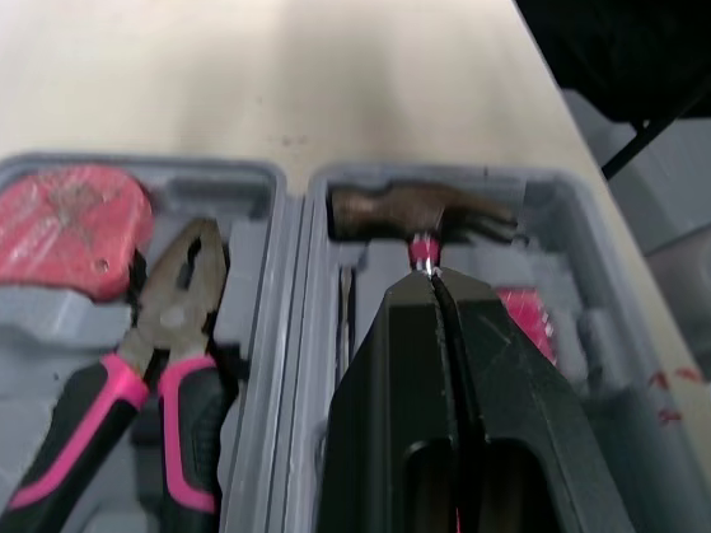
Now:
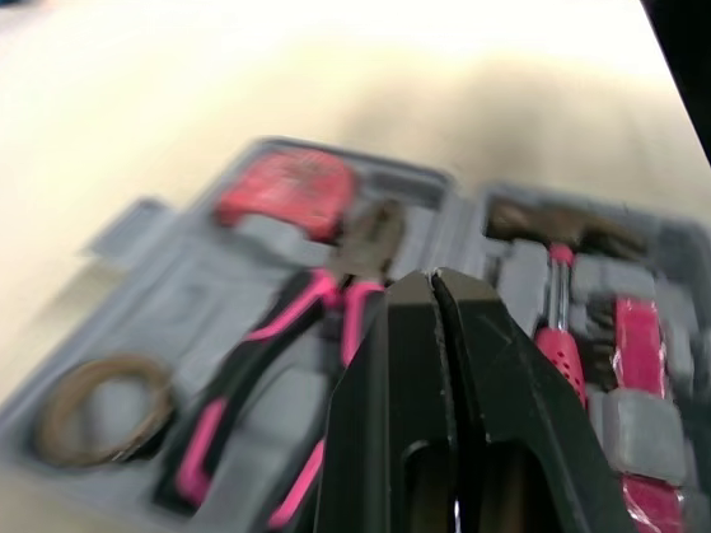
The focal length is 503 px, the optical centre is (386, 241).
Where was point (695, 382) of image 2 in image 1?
[589, 380]
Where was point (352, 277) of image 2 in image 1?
[165, 355]
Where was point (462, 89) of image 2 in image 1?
[275, 28]
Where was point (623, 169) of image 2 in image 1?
[474, 109]
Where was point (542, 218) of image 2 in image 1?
[396, 204]
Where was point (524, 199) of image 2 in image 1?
[370, 182]
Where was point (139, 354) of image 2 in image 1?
out of view
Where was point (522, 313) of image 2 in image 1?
hidden
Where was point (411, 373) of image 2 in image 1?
on the gripper
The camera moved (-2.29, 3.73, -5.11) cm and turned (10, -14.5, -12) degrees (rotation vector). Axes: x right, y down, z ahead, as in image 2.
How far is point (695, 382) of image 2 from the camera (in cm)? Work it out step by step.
Match in image 1: (589, 380)
Lens distortion: small
With the camera's turn undone = (589, 380) rotated by (-10, 14.5, 12) degrees = (728, 576)
Shift in y = 576 - 382 = 194 px
Pixels from centre = 576 - 241 = 335 px
Depth = (focal length * move down - pixels from centre * move ahead) / shift = (503 * 3.73 - 335 * (-5.11)) / 194 = (1876.19 - (-1711.85)) / 194 = 3588.04 / 194 = 18.5 cm
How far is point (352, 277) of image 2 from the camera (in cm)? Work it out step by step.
Match in image 1: (165, 355)
Lens distortion: small
With the camera's turn undone = (165, 355) rotated by (-10, 14.5, 12) degrees = (271, 403)
Shift in y = 403 - 277 = 126 px
Pixels from centre = 403 - 241 = 162 px
Depth = (focal length * move down - pixels from centre * move ahead) / shift = (503 * 3.73 - 162 * (-5.11)) / 126 = (1876.19 - (-827.82)) / 126 = 2704.01 / 126 = 21.5 cm
